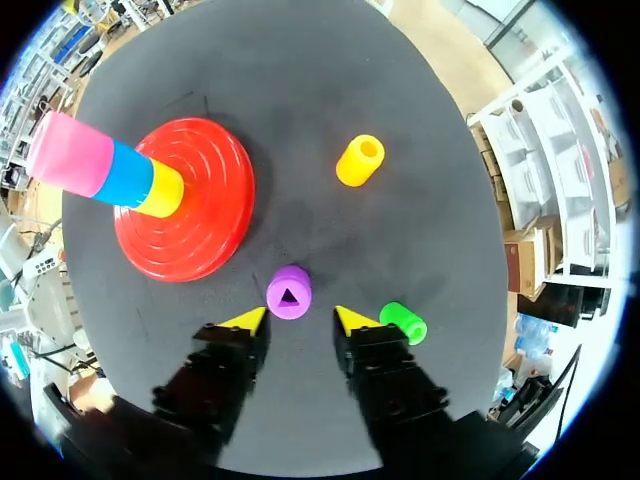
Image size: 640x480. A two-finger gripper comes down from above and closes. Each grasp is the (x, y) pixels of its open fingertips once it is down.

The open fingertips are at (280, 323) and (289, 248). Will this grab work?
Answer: Yes

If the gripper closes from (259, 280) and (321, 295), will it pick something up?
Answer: Yes

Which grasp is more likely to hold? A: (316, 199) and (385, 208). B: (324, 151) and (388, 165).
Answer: B

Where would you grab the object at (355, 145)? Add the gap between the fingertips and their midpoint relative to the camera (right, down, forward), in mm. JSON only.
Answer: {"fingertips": [[333, 148], [379, 182]], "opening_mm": 51, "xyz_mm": [43, -60, 176]}

